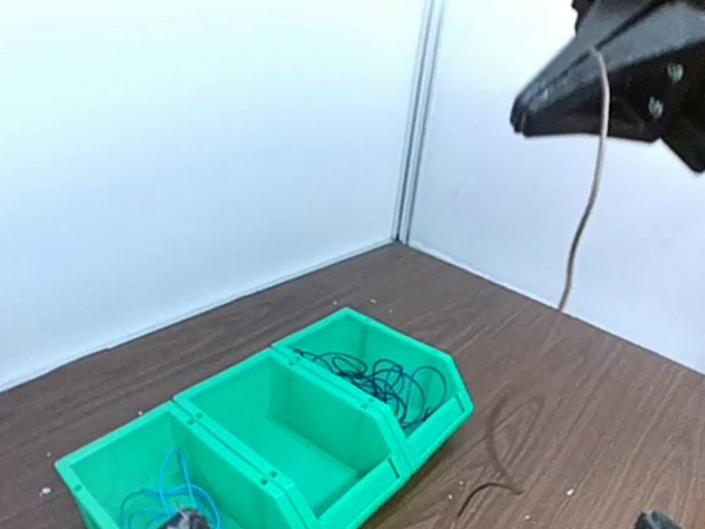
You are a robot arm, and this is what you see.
In this photo, of the spot at [22, 406] and the spot at [664, 307], the more distant one is the spot at [664, 307].
The spot at [67, 500] appears at a camera distance of 39 centimetres.
The camera sees the spot at [434, 34] at a depth of 88 centimetres.
The distance from the camera to the spot at [551, 77] comes out to 16 centimetres.
